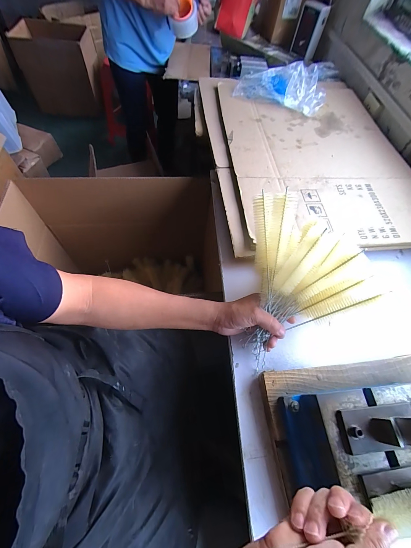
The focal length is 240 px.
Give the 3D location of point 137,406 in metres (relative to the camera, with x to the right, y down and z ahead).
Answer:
(-0.134, 0.259, 0.475)

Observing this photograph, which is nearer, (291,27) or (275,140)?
(275,140)

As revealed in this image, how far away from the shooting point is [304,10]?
1.13m

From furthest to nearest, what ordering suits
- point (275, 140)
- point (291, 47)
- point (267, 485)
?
point (291, 47) → point (275, 140) → point (267, 485)

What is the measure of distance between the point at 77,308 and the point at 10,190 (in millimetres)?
617

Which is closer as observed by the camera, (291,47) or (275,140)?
(275,140)

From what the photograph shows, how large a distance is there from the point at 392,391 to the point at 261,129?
2.531 ft

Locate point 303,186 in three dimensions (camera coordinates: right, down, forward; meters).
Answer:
(0.260, -0.232, 0.644)

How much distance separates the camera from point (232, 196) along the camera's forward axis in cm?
61.6

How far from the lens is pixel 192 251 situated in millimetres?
1048

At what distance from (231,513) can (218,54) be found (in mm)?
1695

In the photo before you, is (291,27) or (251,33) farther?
(251,33)

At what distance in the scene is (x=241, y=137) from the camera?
2.437 ft

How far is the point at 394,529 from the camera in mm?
237

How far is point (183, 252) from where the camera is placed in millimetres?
1054

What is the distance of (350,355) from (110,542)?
1.650 feet

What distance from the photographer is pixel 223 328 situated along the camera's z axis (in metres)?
0.44

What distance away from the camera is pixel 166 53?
109.9cm

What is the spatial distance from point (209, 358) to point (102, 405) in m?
0.30

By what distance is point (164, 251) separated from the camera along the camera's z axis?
105.4cm

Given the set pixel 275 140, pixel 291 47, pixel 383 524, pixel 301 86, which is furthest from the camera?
pixel 291 47

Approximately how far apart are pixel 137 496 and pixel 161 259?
0.82 meters

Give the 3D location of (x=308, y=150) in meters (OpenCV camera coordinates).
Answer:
(0.313, -0.374, 0.737)
